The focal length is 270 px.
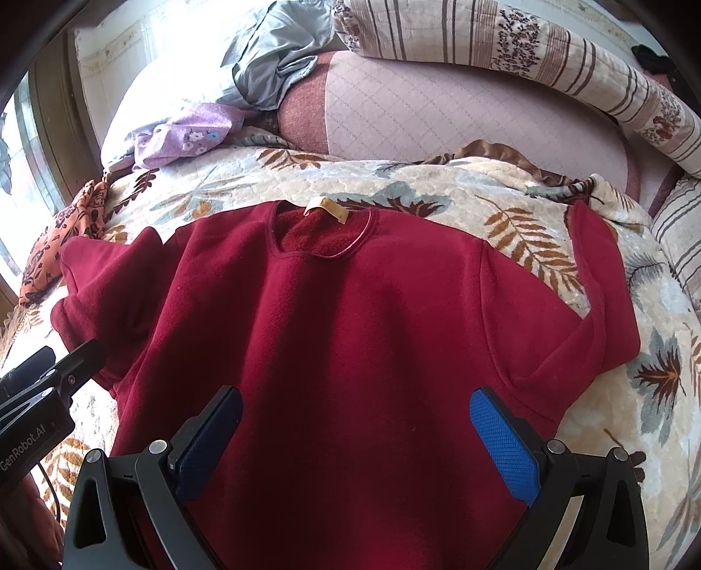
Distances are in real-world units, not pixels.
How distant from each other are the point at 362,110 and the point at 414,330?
368 mm

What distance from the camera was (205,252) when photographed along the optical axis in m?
0.19

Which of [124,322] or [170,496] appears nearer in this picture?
[170,496]

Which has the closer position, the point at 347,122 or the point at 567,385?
the point at 567,385

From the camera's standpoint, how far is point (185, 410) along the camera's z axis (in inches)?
5.02

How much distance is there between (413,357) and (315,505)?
0.10m

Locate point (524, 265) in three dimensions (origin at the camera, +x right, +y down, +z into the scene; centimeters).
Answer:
(16.9, -4.6, 22.4)

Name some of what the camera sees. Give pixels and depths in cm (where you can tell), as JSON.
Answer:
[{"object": "cream label", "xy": [326, 205], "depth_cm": 24.5}, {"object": "striped bolster", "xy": [547, 65]}, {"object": "leaf-patterned blanket", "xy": [635, 386]}, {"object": "dark red fleece sweater", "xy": [350, 333], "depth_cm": 17.1}]

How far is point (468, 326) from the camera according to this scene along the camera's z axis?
0.585 feet

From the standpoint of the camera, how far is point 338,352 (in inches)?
6.42

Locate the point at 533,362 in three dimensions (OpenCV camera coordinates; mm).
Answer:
(127, 35, 157)

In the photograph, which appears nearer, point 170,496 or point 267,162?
point 170,496

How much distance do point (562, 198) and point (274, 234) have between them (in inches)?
16.53

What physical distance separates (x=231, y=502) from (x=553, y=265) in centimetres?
33.3

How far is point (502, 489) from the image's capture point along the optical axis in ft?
0.35

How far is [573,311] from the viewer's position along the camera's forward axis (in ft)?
0.60

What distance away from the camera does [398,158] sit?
390 mm

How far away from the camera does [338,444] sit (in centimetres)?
13.2
